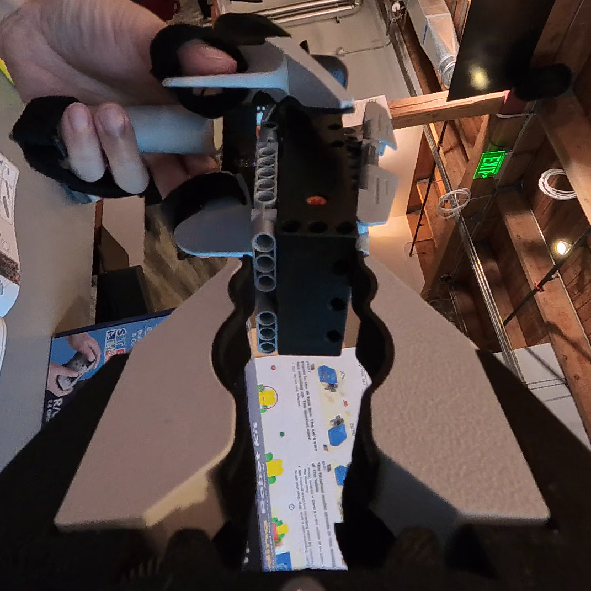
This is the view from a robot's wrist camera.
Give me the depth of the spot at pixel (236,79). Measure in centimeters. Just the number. 17.2
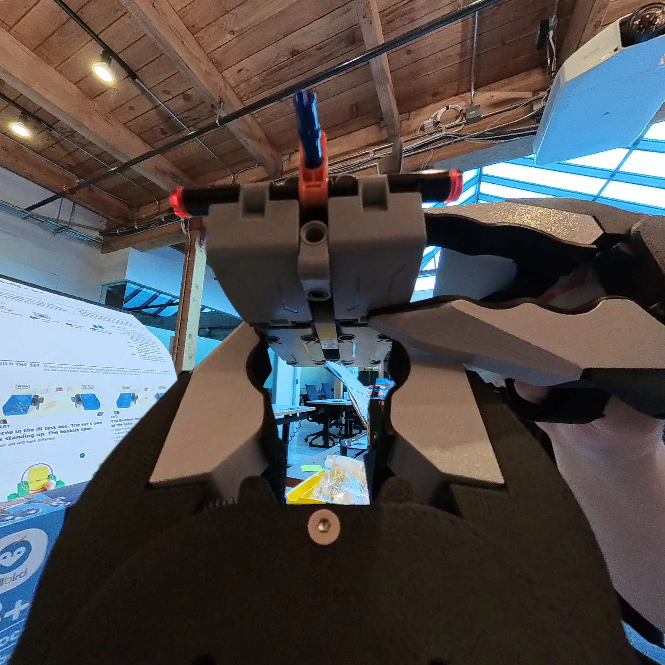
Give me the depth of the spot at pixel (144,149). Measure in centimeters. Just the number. 287.7
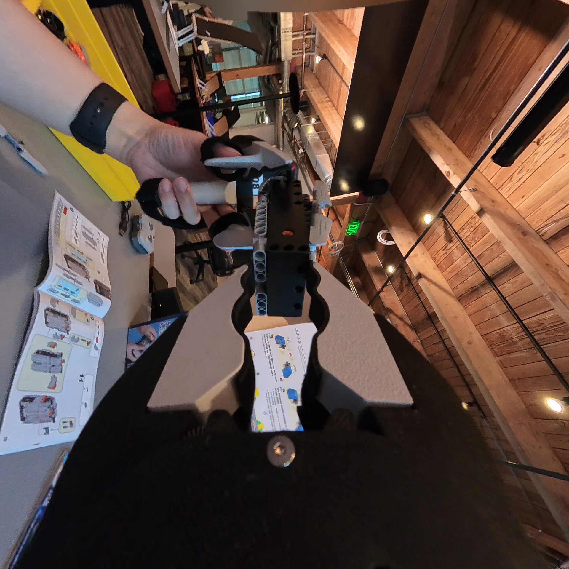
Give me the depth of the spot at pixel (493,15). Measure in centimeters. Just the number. 207.2
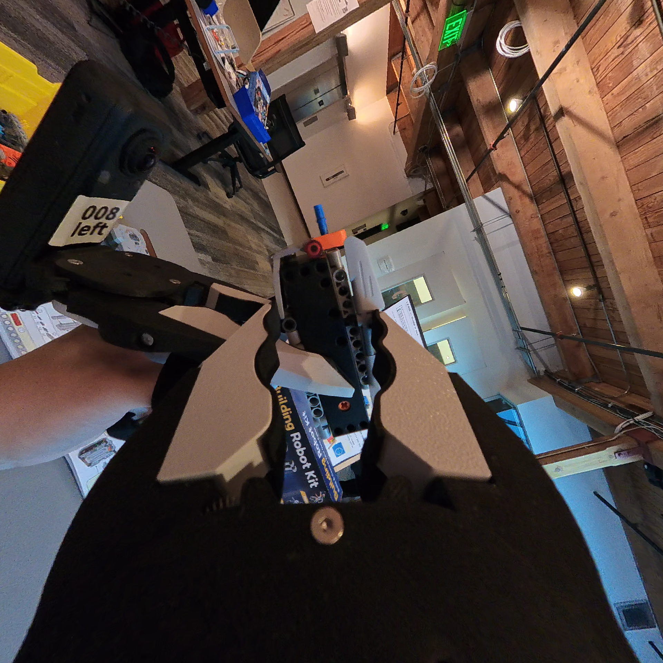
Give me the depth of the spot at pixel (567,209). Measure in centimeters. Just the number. 317.1
